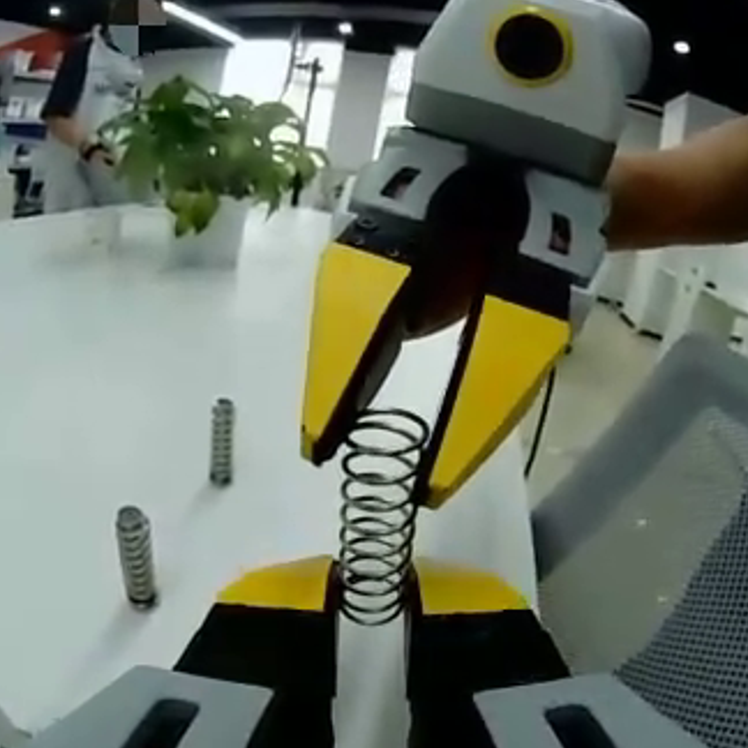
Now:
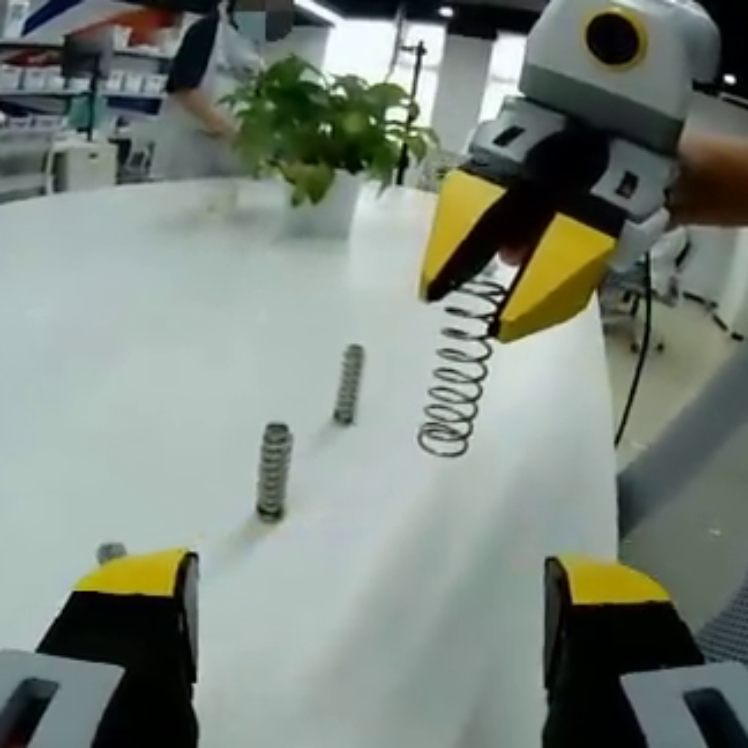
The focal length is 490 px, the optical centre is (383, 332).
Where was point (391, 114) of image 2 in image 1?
[277, 134]
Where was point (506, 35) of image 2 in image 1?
[403, 50]
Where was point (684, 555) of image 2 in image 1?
[612, 593]
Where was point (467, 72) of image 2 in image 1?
[365, 89]
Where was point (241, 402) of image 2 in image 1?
[120, 465]
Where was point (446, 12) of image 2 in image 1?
[345, 29]
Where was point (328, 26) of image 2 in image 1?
[228, 47]
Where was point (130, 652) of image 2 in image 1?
on the gripper
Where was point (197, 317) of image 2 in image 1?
[72, 366]
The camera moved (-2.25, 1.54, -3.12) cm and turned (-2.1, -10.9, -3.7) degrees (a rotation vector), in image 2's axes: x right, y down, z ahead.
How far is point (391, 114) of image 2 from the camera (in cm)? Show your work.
Match in image 1: (277, 134)
Lens distortion: too large to triangulate
Depth by eye ≈ 82.4 cm
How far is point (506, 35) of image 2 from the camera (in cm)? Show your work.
Match in image 1: (403, 50)
Lens distortion: too large to triangulate
Depth by eye ≈ 462.9 cm
